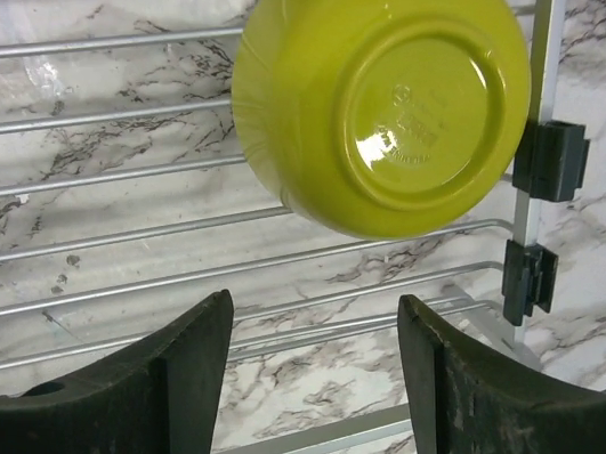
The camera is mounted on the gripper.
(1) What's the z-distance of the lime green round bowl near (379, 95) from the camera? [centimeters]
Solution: That's 13.2 centimeters.
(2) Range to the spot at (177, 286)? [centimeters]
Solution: Depth: 24.6 centimeters.
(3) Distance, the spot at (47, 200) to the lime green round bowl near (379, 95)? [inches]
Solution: Straight line: 6.6 inches.
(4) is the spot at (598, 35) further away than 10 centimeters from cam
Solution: yes
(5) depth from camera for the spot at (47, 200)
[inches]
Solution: That's 8.5 inches.
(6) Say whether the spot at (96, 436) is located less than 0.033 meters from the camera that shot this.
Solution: no
